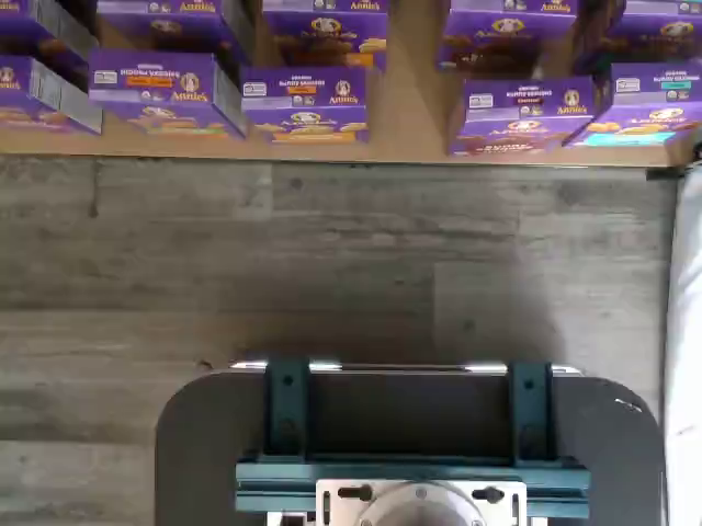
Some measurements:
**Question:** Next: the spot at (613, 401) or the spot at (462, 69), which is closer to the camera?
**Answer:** The spot at (613, 401)

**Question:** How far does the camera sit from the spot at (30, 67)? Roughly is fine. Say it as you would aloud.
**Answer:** Seventy-two centimetres

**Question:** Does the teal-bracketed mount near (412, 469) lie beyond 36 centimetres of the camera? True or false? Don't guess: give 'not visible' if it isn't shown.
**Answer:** True

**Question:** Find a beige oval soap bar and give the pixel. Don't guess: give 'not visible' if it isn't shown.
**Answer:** not visible

